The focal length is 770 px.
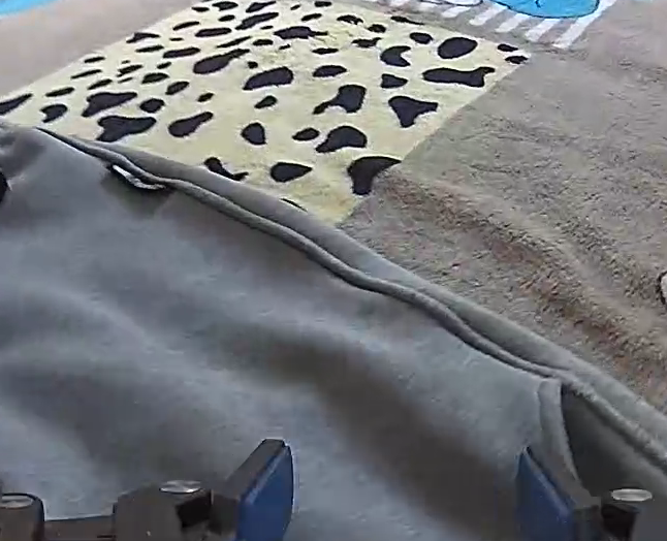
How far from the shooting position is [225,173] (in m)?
0.39

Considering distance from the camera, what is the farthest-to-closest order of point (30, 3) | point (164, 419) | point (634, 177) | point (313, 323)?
1. point (30, 3)
2. point (634, 177)
3. point (313, 323)
4. point (164, 419)

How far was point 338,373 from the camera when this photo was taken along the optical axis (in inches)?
9.87

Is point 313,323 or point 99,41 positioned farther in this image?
point 99,41

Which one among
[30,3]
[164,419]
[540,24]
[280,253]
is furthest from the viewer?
[30,3]

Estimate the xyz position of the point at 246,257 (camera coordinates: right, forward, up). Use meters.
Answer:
(-0.036, 0.318, 0.005)

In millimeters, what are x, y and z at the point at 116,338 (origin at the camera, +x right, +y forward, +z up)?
(-81, 277, -25)

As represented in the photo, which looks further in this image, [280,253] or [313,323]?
[280,253]

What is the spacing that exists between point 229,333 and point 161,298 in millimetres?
40

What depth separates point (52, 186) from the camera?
0.36m

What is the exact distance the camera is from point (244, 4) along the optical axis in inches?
24.81

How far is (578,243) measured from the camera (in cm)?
32.8

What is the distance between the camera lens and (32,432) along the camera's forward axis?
0.784 ft

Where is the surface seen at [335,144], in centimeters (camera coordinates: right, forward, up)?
(0.0, 40.7, 6.7)

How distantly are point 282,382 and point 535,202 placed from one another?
16.5 cm

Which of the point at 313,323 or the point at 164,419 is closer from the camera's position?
the point at 164,419

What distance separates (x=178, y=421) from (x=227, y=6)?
484 mm

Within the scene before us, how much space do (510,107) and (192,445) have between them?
292 millimetres

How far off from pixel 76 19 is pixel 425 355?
541 millimetres

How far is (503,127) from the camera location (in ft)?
1.34

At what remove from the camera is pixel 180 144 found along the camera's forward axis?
417mm

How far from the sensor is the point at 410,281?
0.945ft

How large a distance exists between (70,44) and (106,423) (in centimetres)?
44.8
